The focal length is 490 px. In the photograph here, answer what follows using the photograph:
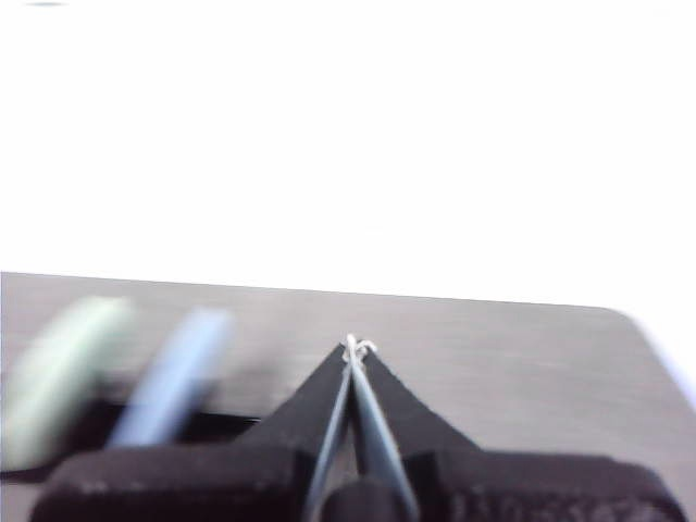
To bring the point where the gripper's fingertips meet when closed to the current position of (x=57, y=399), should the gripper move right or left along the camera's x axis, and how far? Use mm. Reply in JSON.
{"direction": "left", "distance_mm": 283}

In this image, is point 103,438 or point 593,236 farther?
point 593,236

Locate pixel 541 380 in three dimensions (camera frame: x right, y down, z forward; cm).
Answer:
(25.7, 16.8, 68.6)

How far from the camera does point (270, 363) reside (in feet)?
2.319

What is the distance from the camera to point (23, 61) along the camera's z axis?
2.579 feet

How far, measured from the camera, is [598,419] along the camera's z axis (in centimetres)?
62.5

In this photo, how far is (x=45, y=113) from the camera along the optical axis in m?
0.822

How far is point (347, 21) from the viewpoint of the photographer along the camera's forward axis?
2.361 feet

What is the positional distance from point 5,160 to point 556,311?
99.4cm

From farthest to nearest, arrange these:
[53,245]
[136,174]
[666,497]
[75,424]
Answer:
[53,245]
[136,174]
[75,424]
[666,497]

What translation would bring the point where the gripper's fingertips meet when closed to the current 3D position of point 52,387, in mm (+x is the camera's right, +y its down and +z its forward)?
(-278, 92, 317)

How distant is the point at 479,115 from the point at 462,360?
370mm

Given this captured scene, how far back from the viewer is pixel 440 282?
0.874 m

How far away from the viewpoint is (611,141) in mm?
740

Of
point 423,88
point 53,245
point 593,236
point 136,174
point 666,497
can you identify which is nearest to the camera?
point 666,497

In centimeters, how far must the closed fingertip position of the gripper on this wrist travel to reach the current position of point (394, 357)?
60.4

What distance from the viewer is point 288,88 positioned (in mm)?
765

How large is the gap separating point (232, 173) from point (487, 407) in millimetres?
547

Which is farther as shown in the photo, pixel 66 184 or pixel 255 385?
pixel 66 184

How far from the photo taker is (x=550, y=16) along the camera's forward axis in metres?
0.688

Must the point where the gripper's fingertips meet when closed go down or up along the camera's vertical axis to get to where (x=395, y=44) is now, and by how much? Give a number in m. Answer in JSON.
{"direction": "up", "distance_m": 0.344}

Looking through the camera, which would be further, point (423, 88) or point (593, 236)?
point (593, 236)

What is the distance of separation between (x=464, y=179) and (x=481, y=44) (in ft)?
0.655

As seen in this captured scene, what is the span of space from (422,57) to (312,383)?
2.334ft

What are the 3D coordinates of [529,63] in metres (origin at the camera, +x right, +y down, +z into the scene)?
(0.250, -0.284, 0.714)

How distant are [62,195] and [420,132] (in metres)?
0.645

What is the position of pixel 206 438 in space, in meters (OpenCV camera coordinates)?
(-0.176, 0.210, 0.576)
